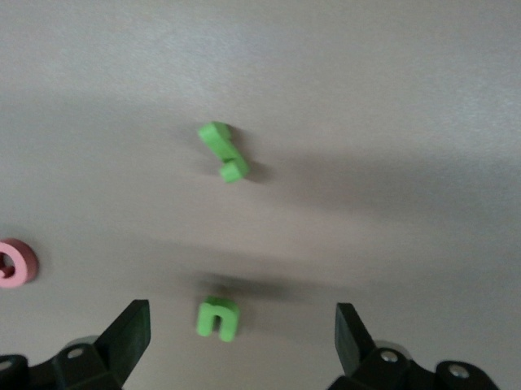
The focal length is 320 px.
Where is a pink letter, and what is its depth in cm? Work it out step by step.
Pixel: (11, 263)
Edge pixels: (19, 240), (19, 285)
Span in the image = 285 − 240 = 45 px
True span ≈ 3.0 cm
Distance from the camera = focal length × true span ÷ span in the image = 320 × 3.0 ÷ 45 = 21.3 cm
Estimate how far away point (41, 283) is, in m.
0.207
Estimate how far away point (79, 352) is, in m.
0.106
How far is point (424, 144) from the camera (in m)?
0.159
